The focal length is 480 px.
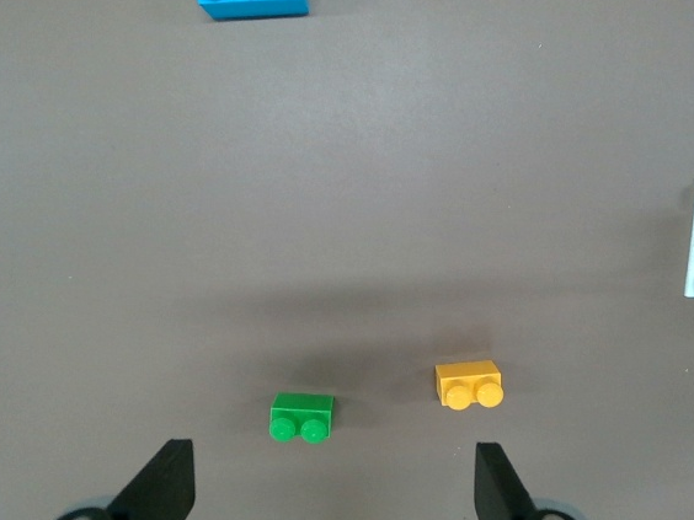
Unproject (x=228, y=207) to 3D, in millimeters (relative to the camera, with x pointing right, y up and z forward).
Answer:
(-121, 54, 494)

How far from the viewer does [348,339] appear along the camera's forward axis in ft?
1.685

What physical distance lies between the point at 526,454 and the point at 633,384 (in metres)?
0.143

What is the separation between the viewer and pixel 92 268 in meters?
0.509

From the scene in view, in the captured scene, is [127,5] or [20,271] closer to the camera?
[127,5]

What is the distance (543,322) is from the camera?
1.654 ft

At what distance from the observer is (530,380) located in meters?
0.516

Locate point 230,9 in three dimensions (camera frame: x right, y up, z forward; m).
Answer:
(-0.106, 0.229, 0.444)

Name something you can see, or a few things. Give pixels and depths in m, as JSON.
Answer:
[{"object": "yellow block", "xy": [469, 382], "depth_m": 0.479}]

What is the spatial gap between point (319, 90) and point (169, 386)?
0.354 metres

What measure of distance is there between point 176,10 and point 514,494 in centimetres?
50.2

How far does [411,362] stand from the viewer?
20.30 inches

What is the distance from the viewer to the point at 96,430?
54.1 cm

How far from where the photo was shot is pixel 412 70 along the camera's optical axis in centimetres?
46.6

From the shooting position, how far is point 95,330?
52.0 cm

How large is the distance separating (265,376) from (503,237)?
0.296 m

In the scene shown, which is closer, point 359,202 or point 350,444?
point 359,202
